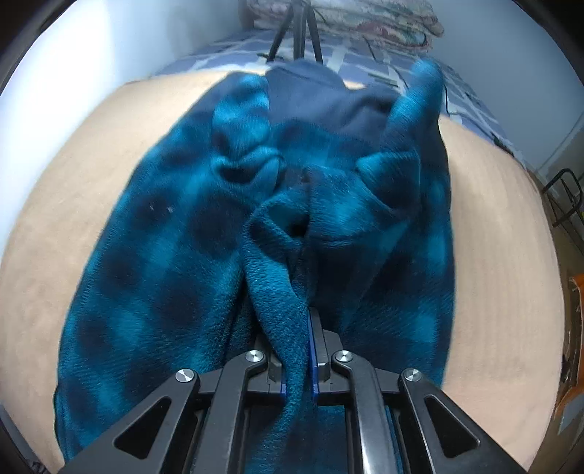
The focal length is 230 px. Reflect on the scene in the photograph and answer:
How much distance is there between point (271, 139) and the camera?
17.1 centimetres

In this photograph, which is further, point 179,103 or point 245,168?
point 179,103

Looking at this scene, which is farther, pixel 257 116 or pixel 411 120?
pixel 257 116

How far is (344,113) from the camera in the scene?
0.201 meters

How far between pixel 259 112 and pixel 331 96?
0.338 feet

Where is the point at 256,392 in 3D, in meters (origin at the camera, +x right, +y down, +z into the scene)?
(-0.012, 0.048, 0.065)

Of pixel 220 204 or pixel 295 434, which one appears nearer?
pixel 295 434

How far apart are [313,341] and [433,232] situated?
0.134 meters

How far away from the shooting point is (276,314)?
93 mm

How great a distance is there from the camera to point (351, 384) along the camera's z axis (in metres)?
0.063

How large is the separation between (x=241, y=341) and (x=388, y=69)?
24.96 inches

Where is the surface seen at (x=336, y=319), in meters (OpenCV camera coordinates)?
(0.024, 0.037, 0.118)

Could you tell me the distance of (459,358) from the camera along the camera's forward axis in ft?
0.437

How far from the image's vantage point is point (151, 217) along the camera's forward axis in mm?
130

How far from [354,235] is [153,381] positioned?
0.474ft

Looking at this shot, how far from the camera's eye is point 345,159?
16.7 centimetres

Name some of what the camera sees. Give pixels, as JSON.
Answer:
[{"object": "tripod", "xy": [298, 32]}, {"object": "folded patterned quilt", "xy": [365, 18]}]

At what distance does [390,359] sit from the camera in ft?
0.373
